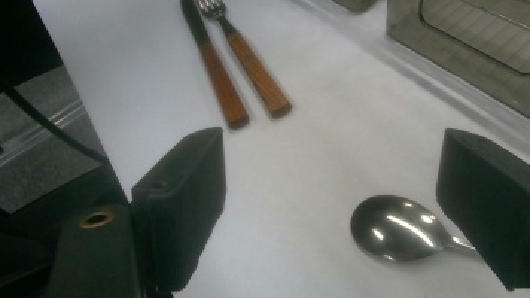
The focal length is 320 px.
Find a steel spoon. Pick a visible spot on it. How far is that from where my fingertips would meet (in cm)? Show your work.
Where the fingertips would meet: at (327, 150), depth ≈ 11.2 cm
Steel spoon: at (399, 228), depth ≈ 18.3 cm
Forward = object depth - fingertip depth = 18.3 - 11.2 = 7.1 cm
Right of the fingertips ≈ 4.7 cm
Down from the fingertips ≈ 5.0 cm
Total distance = √(forward² + right² + down²) = √(7.1² + 4.7² + 5.0²) = 9.9 cm
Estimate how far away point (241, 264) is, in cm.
18.8
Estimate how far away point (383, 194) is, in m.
0.199
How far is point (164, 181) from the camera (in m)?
0.069
